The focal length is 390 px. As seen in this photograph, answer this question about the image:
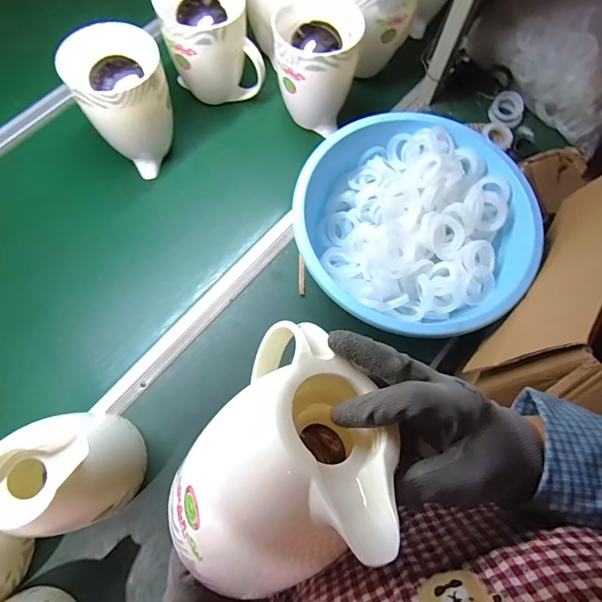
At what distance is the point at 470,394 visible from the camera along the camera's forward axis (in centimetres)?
25.7

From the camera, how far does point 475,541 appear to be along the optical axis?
0.880 ft

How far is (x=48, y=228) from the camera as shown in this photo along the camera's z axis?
746 millimetres

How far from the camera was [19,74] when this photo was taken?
3.157 ft

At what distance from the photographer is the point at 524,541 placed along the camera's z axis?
252 millimetres

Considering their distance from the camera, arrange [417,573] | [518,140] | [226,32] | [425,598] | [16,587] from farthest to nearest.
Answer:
[518,140] > [226,32] > [16,587] > [417,573] > [425,598]

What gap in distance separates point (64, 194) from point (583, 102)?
102.4cm

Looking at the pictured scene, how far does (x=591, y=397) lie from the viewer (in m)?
0.38

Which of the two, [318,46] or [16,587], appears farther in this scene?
[318,46]

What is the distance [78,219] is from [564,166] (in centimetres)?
96.0

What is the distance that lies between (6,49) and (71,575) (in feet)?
3.63

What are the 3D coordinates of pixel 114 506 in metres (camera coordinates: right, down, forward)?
(-0.244, 0.269, 0.516)

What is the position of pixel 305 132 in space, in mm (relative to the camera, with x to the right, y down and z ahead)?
(8, -350, 821)

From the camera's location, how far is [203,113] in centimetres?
81.2

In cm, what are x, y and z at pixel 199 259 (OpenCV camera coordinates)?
(-22.1, -9.1, 86.3)

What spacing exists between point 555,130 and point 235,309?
2.491ft

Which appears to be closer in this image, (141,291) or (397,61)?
(141,291)

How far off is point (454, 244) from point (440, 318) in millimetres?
120

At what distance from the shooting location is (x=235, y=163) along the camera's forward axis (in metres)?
0.83

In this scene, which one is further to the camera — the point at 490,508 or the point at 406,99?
the point at 406,99

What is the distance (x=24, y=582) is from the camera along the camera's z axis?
0.54 m

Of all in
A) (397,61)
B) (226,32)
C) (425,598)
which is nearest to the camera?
(425,598)

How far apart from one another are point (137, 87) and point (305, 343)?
21.53 inches
